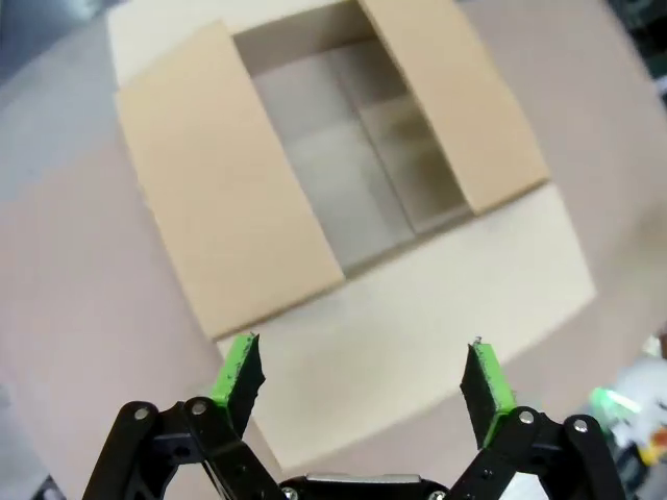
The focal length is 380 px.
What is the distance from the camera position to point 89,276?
0.38 m

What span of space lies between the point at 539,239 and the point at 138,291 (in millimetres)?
425

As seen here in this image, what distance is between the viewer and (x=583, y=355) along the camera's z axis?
0.44 meters

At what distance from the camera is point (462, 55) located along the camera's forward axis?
31.2 cm

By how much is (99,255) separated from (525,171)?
465mm

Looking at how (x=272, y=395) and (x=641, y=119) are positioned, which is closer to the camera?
(x=272, y=395)

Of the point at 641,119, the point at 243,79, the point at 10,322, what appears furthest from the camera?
the point at 641,119

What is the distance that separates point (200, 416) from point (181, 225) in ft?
0.74

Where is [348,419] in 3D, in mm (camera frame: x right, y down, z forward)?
(13, 137, 296)

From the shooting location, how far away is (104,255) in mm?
385

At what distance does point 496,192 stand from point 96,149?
44.3 centimetres

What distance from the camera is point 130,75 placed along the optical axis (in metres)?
0.30

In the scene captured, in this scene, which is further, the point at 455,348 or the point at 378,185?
the point at 378,185

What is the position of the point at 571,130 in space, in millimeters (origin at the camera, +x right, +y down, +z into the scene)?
(344, -181, 451)

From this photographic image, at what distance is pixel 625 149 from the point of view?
1.516 ft

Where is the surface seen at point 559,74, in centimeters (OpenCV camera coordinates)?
(34.1, -27.4, 45.4)

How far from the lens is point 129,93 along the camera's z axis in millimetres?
289

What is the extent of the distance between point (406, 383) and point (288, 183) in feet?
0.62

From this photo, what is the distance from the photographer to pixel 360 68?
0.42 meters

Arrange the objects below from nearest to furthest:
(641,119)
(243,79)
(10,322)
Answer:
(243,79), (10,322), (641,119)

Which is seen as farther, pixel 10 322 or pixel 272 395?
pixel 10 322

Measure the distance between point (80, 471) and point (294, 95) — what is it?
569 mm

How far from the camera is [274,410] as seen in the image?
0.949 feet
